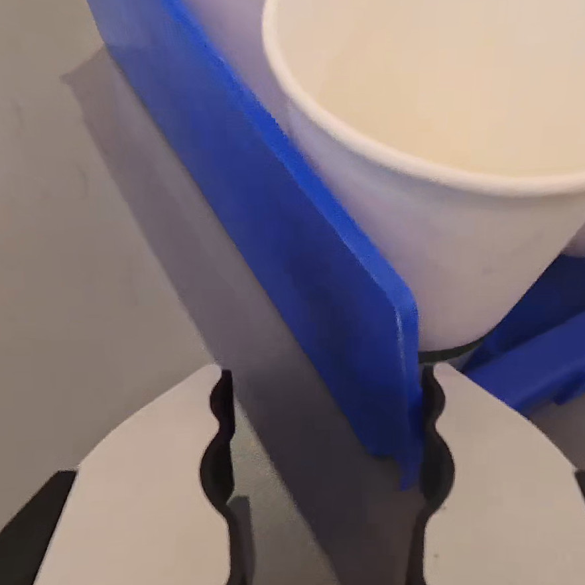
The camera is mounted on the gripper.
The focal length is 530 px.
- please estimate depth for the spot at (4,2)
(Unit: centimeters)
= 34
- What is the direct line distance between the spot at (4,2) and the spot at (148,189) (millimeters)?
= 161
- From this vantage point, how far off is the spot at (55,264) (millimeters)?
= 230
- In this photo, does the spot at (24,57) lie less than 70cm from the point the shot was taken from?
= yep
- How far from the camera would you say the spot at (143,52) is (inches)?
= 9
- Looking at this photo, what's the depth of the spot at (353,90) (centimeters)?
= 14
